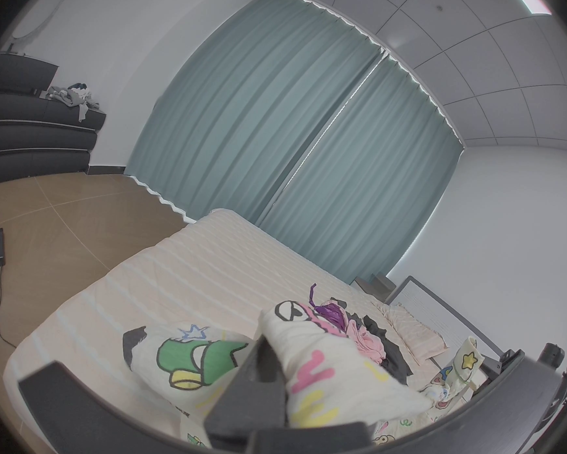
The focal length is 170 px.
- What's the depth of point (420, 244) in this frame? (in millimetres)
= 1688
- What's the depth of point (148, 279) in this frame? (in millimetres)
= 359
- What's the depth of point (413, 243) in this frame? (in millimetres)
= 1806
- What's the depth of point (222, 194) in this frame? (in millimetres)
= 1575
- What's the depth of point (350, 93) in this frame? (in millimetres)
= 1325
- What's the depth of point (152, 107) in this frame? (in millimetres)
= 1211
